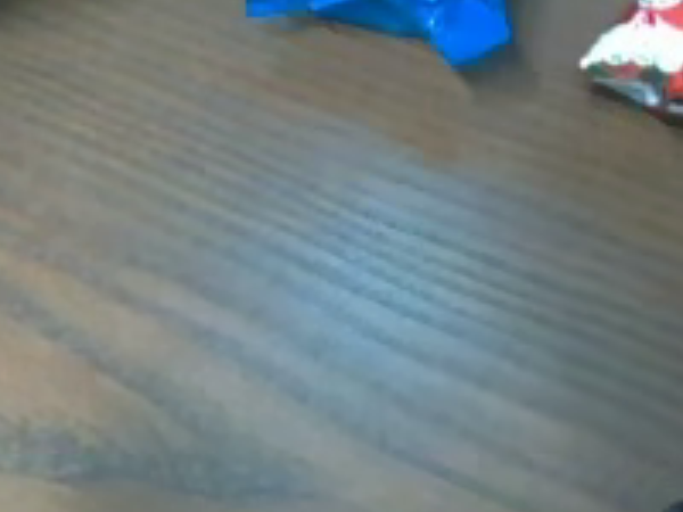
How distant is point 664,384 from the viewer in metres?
0.227

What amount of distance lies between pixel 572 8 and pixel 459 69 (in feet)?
0.113

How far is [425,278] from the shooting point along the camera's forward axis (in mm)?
229

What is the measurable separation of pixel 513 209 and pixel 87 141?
0.293 feet

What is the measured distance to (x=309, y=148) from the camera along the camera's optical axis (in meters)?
0.240

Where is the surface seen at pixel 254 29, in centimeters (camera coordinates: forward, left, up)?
(25.4, 2.0, 5.2)

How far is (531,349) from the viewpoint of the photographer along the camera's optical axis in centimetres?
22.5

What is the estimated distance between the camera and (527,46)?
0.866 feet

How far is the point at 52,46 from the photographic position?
0.242 m

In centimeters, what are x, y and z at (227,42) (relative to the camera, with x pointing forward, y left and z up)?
(25.0, 2.6, 4.8)

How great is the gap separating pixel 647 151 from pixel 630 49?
2.5 centimetres

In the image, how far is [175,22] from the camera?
25.1cm

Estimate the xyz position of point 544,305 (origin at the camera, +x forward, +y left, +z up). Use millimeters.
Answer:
(230, -38, -9)

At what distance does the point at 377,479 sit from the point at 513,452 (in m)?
0.026

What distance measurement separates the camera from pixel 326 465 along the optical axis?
206 millimetres

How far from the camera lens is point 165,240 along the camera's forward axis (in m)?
0.222
